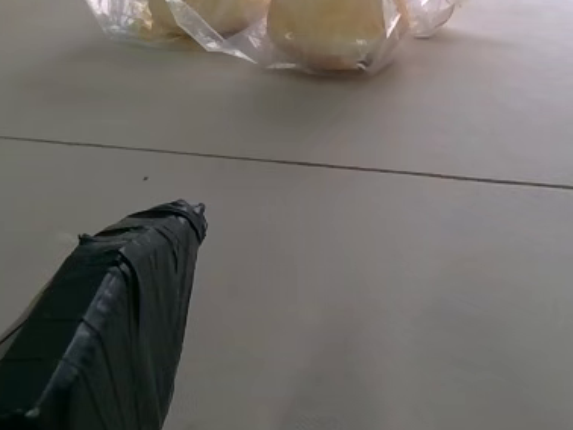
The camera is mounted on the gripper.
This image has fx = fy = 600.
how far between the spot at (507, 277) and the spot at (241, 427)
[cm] The distance is about 8.2 centimeters.
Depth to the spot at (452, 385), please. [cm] Roughly 13.8 centimeters.
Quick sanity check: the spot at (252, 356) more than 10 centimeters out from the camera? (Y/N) Y
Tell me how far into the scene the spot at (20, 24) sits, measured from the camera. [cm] It's about 39.4 centimeters away.
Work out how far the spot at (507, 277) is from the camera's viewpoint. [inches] 6.4 inches or so.
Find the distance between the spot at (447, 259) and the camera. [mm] About 172 millimeters from the camera.
